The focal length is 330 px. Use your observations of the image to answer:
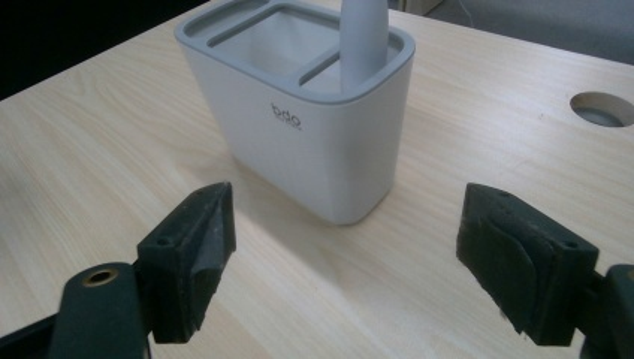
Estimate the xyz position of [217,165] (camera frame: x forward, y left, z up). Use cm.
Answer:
(28.5, 8.7, 1.2)

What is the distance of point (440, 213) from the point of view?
23.4cm

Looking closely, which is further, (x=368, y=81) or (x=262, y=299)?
(x=262, y=299)

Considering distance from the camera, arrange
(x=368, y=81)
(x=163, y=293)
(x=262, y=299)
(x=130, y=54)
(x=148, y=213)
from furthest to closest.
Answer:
(x=130, y=54) > (x=148, y=213) > (x=262, y=299) > (x=368, y=81) > (x=163, y=293)

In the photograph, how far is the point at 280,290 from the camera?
209mm

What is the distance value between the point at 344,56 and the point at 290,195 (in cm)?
11.8

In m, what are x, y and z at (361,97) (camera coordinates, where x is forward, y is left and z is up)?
(0.144, -0.020, 0.036)

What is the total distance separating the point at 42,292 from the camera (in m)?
0.225

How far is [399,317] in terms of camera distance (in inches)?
7.55

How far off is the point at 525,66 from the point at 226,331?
1.229 ft

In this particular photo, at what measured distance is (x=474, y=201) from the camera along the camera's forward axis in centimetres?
9.0

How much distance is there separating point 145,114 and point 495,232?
0.354m

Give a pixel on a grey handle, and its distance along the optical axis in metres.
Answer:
(364,41), 0.150 metres

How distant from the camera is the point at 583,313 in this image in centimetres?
6.5

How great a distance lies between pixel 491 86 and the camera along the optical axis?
0.323m

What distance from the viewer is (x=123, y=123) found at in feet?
1.103

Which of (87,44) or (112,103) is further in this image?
(87,44)

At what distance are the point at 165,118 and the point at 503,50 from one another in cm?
37.7
